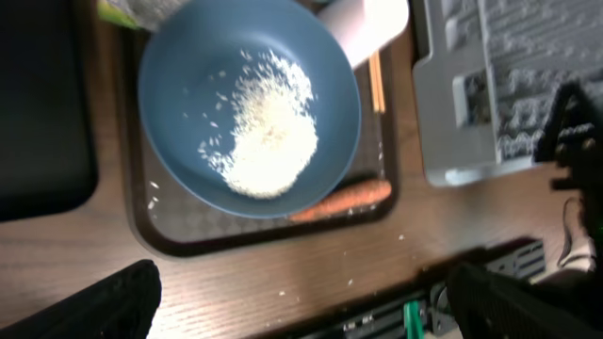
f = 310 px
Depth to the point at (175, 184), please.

27 centimeters

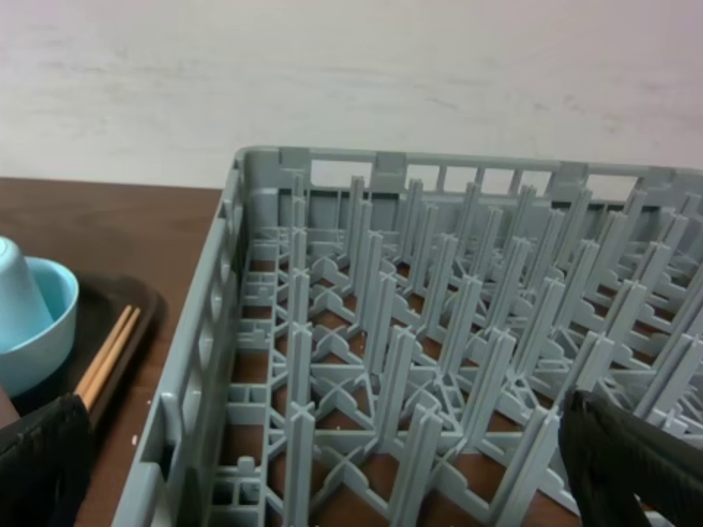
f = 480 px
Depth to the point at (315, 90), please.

54 centimeters

